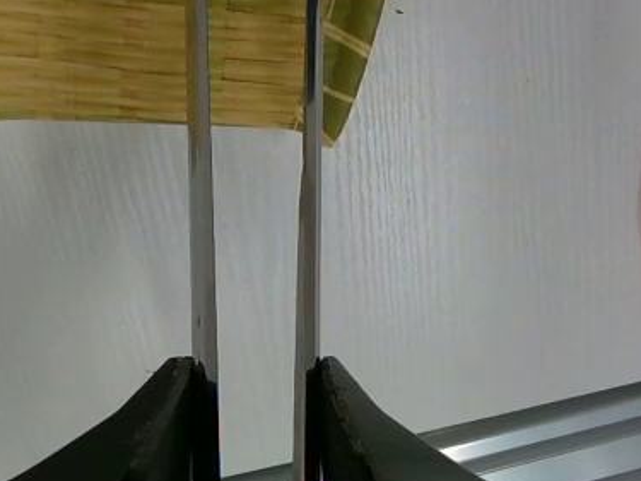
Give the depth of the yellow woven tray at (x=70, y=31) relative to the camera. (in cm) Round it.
21 cm
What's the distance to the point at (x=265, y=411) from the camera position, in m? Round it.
0.28 m
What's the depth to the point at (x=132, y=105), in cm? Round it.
21 cm
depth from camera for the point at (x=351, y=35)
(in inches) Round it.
9 in
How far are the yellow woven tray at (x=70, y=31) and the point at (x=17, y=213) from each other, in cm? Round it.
7 cm
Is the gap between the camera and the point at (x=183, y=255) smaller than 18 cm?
No
